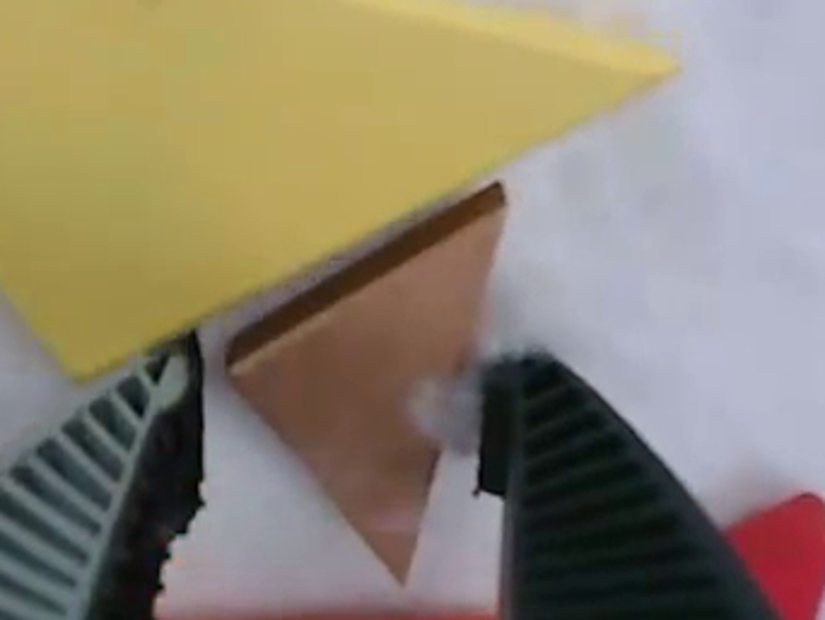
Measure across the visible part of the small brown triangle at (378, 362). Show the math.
True size ≈ 2.3 cm
Opposite edges: (257, 326), (446, 383)
Size in the image = sqrt((446 - 257)^2 + (383 - 326)^2) = 197 px
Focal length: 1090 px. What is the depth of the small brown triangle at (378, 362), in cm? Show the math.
Distance from the camera = focal length * true size / size in the image = 1090 * 2.3 / 197 = 12.7 cm
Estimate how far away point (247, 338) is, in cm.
12.2
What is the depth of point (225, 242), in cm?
11.4
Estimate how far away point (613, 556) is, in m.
0.09
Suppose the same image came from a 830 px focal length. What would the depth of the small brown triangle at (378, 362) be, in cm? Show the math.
Distance from the camera = focal length * true size / size in the image = 830 * 2.3 / 197 = 9.7 cm
